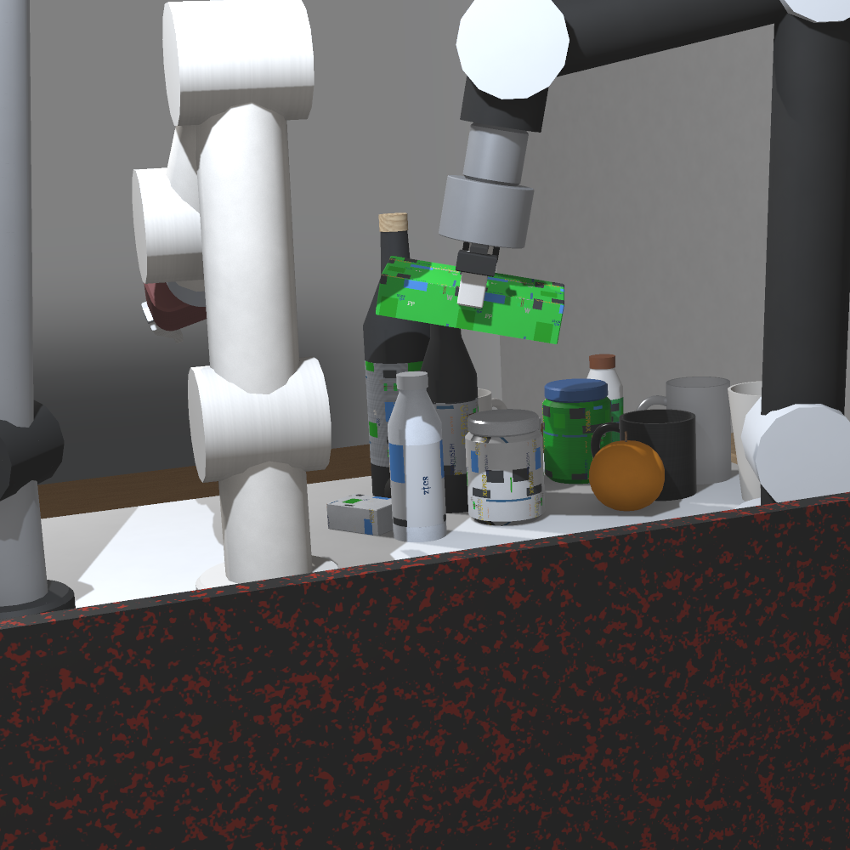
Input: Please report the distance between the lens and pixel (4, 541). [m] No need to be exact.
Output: about 1.3 metres
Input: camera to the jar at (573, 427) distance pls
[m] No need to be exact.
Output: about 1.7 metres
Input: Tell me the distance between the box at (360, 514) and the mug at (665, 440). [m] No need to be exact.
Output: about 0.3 metres
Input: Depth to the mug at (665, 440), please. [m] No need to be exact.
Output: about 1.6 metres
